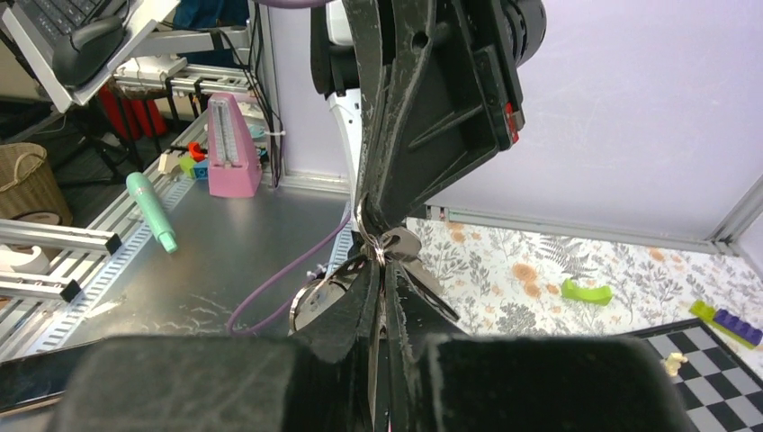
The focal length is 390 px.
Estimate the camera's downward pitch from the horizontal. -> 41 deg
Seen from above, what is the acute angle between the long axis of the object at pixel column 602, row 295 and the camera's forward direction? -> 79 deg
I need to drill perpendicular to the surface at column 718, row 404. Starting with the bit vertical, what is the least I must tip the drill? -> 1 deg
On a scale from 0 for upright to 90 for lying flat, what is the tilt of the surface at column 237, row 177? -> 8 deg
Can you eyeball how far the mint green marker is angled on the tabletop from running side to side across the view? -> 53 deg
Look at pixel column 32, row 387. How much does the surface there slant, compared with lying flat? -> 2 deg
